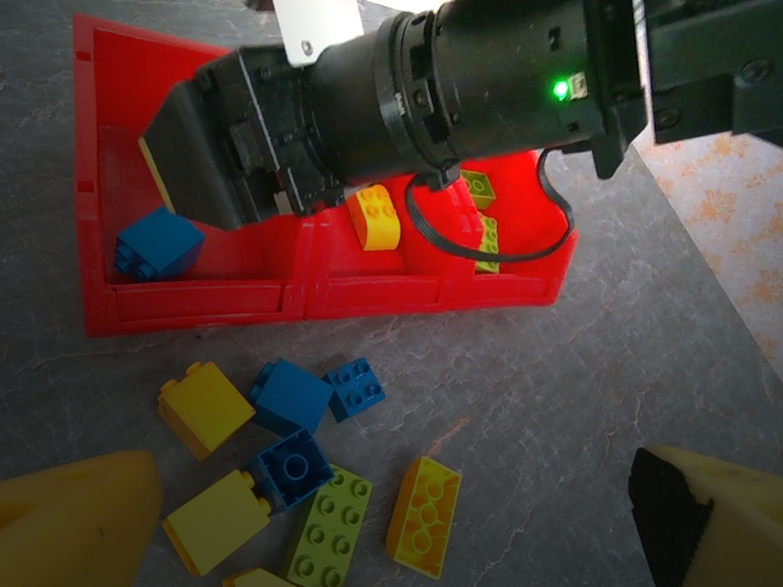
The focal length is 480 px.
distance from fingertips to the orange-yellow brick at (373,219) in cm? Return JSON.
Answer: {"estimate_cm": 30.9}
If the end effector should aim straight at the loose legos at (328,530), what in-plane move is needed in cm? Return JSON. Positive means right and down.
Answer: {"right_cm": -3.5, "down_cm": 16.1}
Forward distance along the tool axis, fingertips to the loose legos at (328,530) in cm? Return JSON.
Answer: {"estimate_cm": 11.3}
